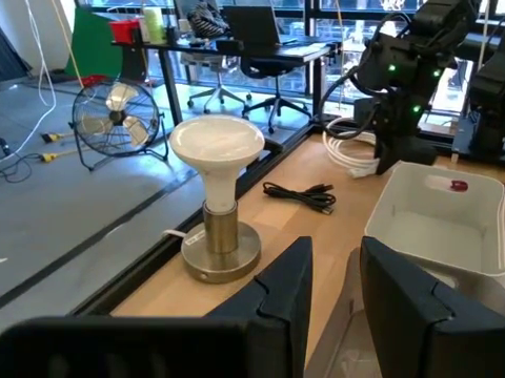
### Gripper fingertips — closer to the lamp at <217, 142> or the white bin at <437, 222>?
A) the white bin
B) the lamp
B

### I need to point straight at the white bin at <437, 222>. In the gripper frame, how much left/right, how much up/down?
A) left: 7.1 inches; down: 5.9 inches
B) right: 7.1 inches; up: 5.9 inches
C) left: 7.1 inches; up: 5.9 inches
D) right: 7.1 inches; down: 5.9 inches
D

